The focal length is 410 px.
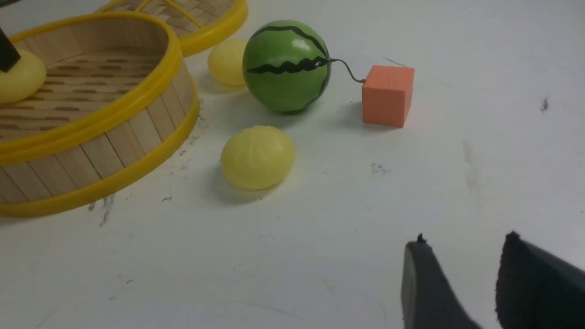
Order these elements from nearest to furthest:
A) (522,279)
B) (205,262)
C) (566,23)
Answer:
(522,279), (205,262), (566,23)

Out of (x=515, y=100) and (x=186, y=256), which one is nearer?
(x=186, y=256)

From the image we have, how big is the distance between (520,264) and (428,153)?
229 mm

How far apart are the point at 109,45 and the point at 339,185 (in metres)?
0.314

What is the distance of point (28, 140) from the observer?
287mm

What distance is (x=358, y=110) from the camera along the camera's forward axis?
0.367m

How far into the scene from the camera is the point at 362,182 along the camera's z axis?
1.006 feet

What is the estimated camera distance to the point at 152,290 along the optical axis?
0.881 ft

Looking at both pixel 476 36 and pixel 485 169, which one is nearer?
pixel 485 169

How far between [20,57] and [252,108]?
0.743ft

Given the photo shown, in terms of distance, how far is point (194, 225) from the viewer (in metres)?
0.302

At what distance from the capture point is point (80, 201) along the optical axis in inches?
12.96

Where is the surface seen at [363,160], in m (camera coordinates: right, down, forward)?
(0.049, -0.009, 0.323)

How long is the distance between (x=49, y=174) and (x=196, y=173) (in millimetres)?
105

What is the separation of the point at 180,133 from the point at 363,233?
19.0cm

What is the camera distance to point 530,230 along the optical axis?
0.258 metres

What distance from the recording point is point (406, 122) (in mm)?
346

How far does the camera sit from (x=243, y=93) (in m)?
0.415

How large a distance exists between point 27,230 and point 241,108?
0.203 m

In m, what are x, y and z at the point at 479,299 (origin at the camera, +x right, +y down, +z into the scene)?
(0.099, 0.072, 0.233)

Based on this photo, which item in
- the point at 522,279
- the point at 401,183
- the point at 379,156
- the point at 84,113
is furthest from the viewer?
the point at 84,113

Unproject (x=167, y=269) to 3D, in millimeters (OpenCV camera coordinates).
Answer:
(-90, 65, 279)

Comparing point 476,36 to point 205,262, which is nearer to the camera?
point 205,262
